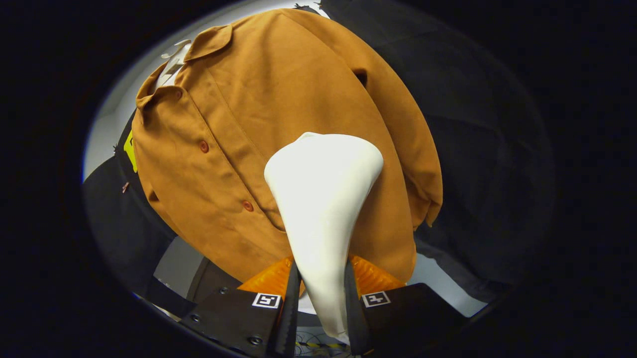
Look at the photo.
Input: Of the shirt at <258, 125> and the spot at <281, 273>, which sits deeper in the scene? Tell me briefly.
Output: The shirt at <258, 125>, by depth.
Input: The garment steamer at <320, 199> is how far from the camera? Answer in a sentence.
Output: It's about 12.1cm away.
Input: Checking: how far is the shirt at <258, 125> from the garment steamer at <320, 199>? Answer in a sentence.
Output: My estimate is 9.5cm.
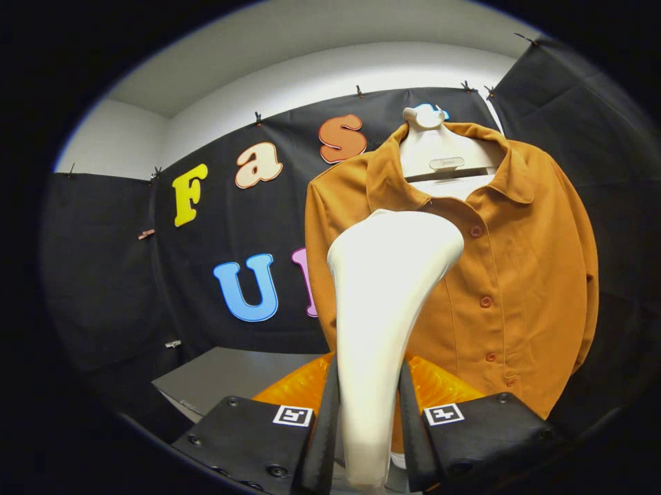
Input: Of the spot at <534, 130> and the white garment steamer at <381, 295>, which sits deeper in the scene? Tell me briefly.
Output: The spot at <534, 130>, by depth.
Input: The orange-brown buttoned shirt at <523, 275> is how far from the camera? Answer in a sentence.
Output: It's about 20.1cm away.
Input: Checking: how far is the orange-brown buttoned shirt at <523, 275> from the spot at <249, 364>? Answer in a sentence.
Output: My estimate is 61.9cm.
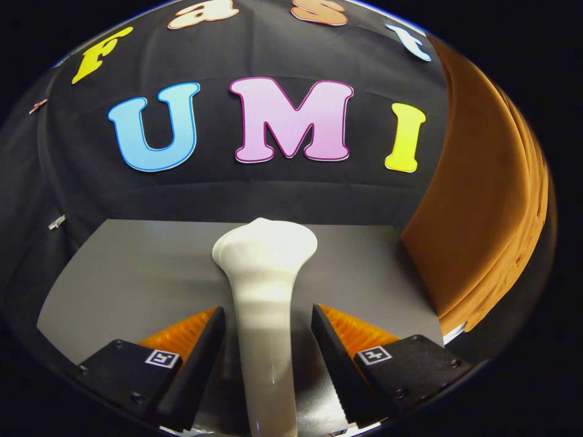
Input: Of the grey tabletop at <130, 279> and the small square marker at <161, 358>, which sits deeper in the scene? Tell me briefly.
Output: The grey tabletop, by depth.
Input: The garment steamer at <263, 285> is how far from the camera? Answer in a sentence.
Output: It's about 16.2cm away.
Input: Checking: how far is the small square marker at <161, 358> from the grey tabletop at <130, 279>? Answer in a sentence.
Output: My estimate is 20.0cm.
